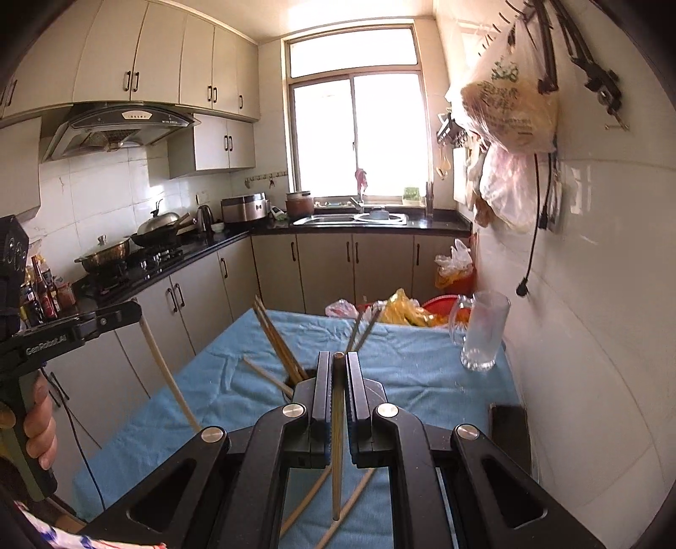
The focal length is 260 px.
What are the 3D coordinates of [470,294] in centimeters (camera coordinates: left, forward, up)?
(-73.1, 125.7, -1.6)

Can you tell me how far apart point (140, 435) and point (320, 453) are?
0.486 meters

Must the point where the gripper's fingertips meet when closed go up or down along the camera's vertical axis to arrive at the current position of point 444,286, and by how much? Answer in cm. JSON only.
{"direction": "up", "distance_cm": 6.2}

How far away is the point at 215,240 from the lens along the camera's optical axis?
1.535m

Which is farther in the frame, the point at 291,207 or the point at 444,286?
the point at 291,207

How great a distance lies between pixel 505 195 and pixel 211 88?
1.842 metres

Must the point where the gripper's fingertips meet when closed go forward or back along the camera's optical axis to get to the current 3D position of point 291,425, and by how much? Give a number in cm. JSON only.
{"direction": "back", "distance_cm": 5.8}

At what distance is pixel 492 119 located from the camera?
37.8cm

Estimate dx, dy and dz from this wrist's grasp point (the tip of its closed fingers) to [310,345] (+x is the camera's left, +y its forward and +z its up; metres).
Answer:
(0.054, 0.462, -0.088)

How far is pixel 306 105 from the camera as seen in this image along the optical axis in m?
1.818

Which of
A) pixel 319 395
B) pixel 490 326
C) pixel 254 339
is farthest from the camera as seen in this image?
pixel 254 339

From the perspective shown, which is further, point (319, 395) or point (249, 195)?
point (249, 195)

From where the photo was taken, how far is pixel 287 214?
1986 mm

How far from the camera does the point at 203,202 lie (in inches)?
74.06

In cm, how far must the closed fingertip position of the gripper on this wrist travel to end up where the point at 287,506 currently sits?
28.3

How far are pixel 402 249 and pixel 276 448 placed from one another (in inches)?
58.92

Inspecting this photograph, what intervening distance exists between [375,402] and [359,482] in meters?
0.301

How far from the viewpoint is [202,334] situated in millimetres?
1339

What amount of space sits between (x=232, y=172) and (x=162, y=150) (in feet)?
2.604

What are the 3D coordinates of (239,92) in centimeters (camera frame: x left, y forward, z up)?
(74.5, 149.6, 157.5)

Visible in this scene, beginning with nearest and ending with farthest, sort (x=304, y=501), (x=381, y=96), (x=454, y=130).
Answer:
(x=304, y=501) < (x=454, y=130) < (x=381, y=96)

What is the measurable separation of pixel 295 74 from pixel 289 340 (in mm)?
2321

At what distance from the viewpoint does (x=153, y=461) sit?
280mm

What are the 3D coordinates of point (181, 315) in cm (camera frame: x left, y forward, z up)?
(78.7, 117.8, -12.2)

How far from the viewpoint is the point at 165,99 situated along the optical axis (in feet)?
2.985

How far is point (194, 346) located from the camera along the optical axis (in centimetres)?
127.4

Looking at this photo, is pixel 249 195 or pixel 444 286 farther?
pixel 249 195
